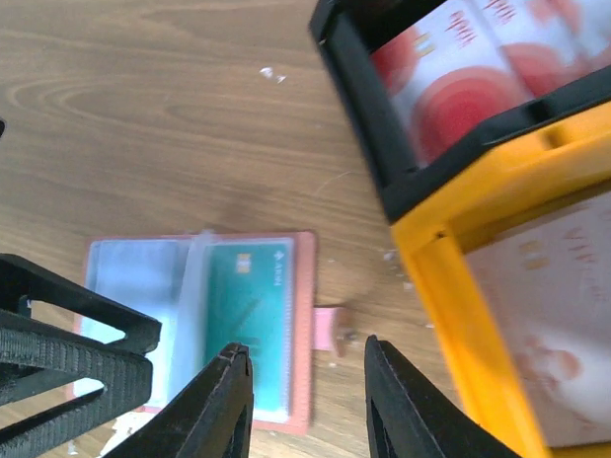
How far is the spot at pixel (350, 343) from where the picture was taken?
0.198 metres
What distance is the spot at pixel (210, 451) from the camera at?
0.067 metres
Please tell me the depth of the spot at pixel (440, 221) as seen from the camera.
0.146 metres
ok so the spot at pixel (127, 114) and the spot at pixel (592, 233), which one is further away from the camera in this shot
the spot at pixel (127, 114)
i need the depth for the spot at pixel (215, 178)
0.242 metres
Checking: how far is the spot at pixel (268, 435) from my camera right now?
0.201 metres
